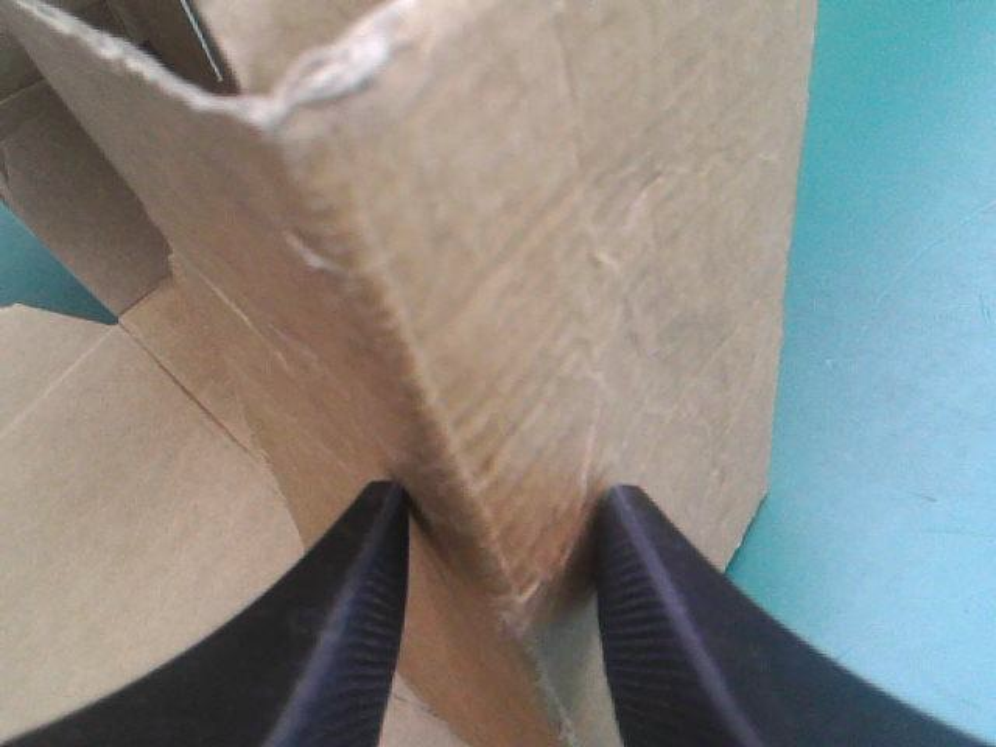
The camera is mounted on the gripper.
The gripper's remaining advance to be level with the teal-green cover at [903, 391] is 10 cm.
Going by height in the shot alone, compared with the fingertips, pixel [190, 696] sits lower.
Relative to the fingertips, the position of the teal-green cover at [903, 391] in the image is higher.
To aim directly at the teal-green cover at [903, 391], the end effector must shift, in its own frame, down.
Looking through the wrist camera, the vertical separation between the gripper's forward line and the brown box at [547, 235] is 5 cm up.
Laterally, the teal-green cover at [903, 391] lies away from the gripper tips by 12 cm to the right.
